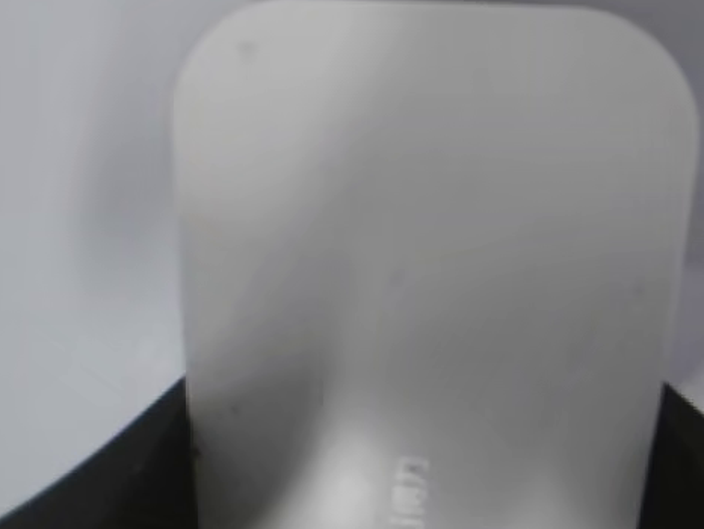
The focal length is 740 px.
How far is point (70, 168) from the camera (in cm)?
13.4
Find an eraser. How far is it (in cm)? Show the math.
Pixel: (431, 301)
Edges: (185, 322), (670, 322)
Size in pixels = 670 - 185 = 485 px
Real size: about 6.4 cm
Distance = focal length * real size / size in pixels = 740 * 6.4 / 485 = 9.8 cm
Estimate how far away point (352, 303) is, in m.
0.10
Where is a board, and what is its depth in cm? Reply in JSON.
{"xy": [53, 225], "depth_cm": 13.9}
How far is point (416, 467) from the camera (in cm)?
10.4
